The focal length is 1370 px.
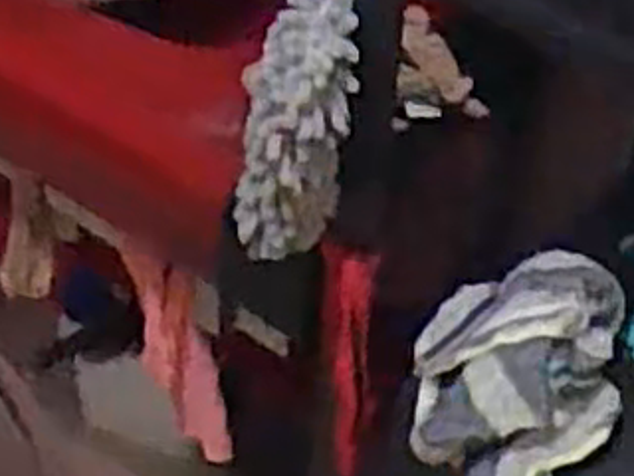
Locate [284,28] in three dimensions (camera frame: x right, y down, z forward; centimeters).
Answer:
(-1.6, -10.4, 67.7)

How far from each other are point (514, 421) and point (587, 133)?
35.4 cm

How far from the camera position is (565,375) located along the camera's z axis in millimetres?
662

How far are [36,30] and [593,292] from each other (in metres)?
0.489

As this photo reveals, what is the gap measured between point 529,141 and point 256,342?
24.7cm

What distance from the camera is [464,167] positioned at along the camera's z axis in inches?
40.80

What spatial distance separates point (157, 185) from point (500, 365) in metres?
0.336

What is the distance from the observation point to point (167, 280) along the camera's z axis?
1011mm

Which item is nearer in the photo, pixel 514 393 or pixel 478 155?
pixel 514 393

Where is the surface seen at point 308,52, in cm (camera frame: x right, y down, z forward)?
(-0.4, -9.0, 66.3)

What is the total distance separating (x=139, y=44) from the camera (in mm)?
966

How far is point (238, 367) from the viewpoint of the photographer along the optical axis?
3.346ft

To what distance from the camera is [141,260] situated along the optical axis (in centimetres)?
101.6

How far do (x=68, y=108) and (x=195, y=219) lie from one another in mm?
120

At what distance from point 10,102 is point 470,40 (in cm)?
32.1

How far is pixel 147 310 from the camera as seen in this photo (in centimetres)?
102.5

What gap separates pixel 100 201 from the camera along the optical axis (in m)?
0.961

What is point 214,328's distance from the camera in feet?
3.338

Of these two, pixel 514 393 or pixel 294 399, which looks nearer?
pixel 514 393

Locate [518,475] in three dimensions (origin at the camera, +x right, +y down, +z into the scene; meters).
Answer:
(0.097, 0.114, 0.659)

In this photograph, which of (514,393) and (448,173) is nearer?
(514,393)
